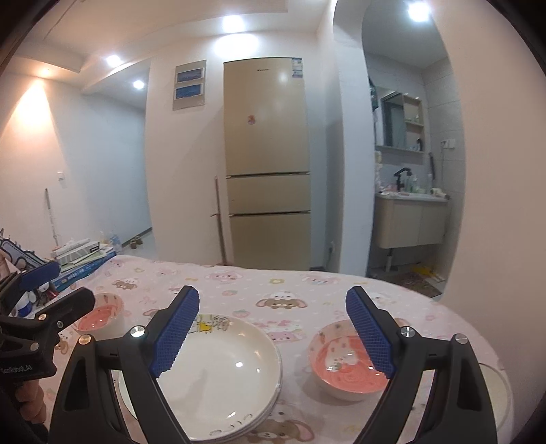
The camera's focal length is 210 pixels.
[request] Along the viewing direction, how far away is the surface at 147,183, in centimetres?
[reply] 169.9 centimetres.
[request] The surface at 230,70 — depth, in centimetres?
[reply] 103.3 centimetres.
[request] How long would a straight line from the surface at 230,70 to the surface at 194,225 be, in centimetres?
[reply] 131.7 centimetres.
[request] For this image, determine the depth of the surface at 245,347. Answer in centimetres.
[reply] 25.7 centimetres.
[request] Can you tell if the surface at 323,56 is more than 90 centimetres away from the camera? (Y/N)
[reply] Y.
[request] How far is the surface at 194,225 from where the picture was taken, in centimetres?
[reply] 180.1 centimetres.
